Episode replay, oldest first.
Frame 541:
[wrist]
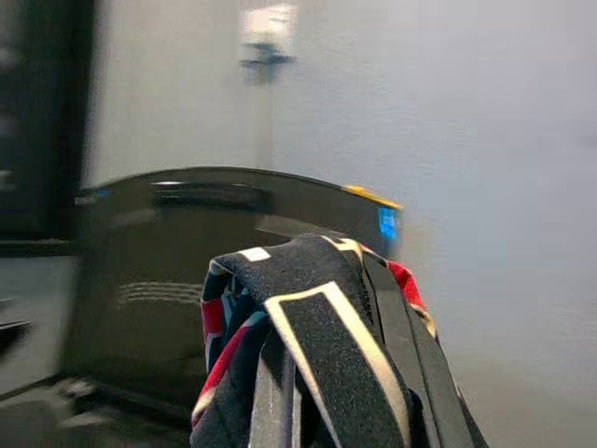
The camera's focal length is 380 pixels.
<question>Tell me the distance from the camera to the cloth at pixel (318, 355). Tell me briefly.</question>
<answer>Roughly 2.5 inches from the viewpoint.</answer>
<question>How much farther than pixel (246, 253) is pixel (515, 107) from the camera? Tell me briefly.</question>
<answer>It's 13.7 inches deeper.</answer>
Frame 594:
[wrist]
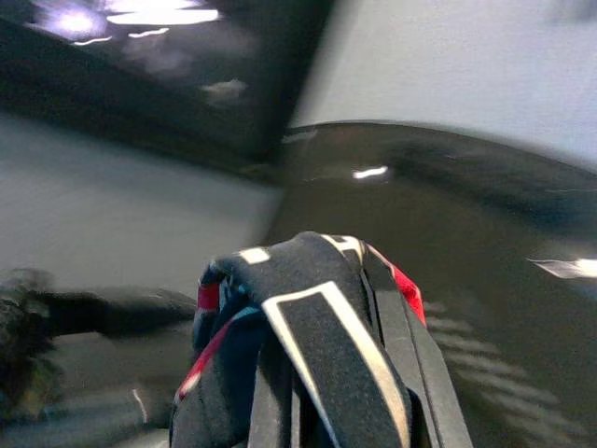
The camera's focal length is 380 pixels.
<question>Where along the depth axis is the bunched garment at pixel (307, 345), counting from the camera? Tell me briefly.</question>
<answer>Roughly 2.6 inches from the viewpoint.</answer>
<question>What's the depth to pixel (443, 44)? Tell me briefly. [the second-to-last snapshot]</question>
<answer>Its depth is about 18.4 inches.</answer>
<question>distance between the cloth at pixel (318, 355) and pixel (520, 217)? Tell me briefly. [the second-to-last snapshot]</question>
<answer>The distance is about 17.2 inches.</answer>
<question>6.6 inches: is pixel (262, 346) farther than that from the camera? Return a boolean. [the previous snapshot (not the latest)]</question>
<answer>false</answer>
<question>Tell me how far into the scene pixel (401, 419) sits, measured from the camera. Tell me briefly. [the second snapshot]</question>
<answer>I'd estimate 2.4 inches.</answer>
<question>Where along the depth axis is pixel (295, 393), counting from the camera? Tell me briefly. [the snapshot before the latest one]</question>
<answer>Looks like 2.6 inches.</answer>
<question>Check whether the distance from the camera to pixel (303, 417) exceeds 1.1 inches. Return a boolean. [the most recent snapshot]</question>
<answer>true</answer>
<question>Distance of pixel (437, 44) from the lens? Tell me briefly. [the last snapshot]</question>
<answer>It's roughly 20.1 inches from the lens.</answer>
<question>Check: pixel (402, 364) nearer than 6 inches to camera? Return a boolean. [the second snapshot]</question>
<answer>true</answer>
